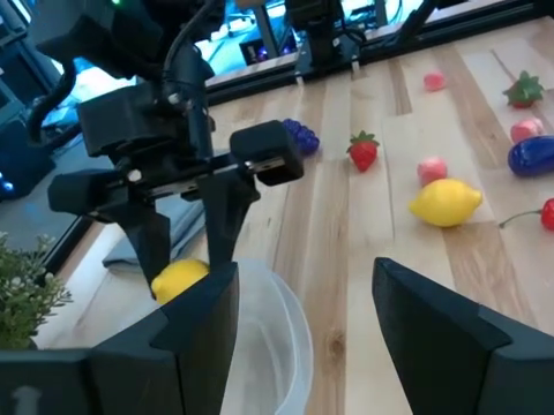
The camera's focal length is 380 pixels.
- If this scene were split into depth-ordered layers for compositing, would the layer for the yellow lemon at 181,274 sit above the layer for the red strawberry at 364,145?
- yes
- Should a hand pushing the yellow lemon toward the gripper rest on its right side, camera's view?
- no
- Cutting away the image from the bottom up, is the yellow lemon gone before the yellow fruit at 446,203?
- yes
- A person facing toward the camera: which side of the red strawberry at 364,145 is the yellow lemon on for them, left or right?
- right
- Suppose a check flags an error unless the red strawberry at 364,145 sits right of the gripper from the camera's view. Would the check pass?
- yes
